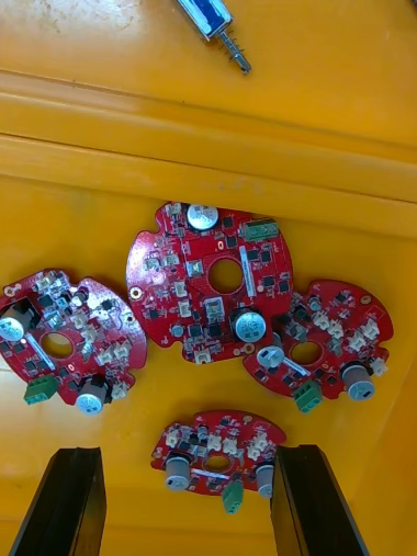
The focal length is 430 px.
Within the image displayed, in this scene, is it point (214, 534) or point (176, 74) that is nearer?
point (176, 74)

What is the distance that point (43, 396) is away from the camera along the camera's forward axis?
255mm

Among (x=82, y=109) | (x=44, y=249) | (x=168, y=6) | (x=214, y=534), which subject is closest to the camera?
(x=82, y=109)

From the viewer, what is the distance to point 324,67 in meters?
0.213

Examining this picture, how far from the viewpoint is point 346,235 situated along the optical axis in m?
0.250

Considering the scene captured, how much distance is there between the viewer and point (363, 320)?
0.260 m

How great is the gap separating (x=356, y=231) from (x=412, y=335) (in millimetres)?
86

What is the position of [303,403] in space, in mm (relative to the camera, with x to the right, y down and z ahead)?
(60, 79, 280)

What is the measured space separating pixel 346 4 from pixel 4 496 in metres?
0.377

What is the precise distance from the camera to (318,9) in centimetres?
20.3

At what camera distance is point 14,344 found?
0.835ft

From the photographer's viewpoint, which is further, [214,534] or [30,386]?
[214,534]

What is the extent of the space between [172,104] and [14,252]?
11.9cm

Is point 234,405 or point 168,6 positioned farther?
point 234,405

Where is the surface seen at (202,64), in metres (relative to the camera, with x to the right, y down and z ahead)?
(-0.003, -0.106, 0.207)

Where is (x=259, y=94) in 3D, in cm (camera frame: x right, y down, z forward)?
(2.6, -9.3, 21.6)

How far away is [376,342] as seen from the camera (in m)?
0.269

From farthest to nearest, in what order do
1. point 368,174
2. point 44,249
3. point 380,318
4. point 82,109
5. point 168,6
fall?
point 380,318 → point 44,249 → point 168,6 → point 368,174 → point 82,109

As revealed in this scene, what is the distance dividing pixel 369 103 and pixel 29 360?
24.2 cm

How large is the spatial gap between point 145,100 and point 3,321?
0.138m

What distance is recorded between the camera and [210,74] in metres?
0.209

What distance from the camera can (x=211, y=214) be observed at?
8.81 inches

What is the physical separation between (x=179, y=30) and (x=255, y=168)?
0.089 m
